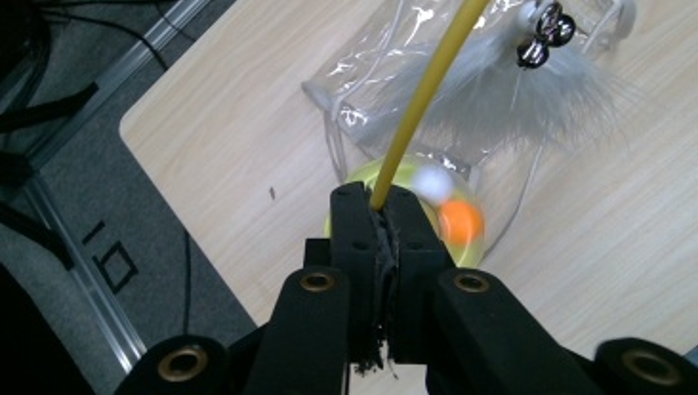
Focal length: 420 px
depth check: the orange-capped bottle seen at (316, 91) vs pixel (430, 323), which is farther The camera can't see the orange-capped bottle from here.
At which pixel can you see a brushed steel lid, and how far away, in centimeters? I can't spot any brushed steel lid.
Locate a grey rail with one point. (102, 283)
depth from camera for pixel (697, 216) 39.5 centimetres or so.
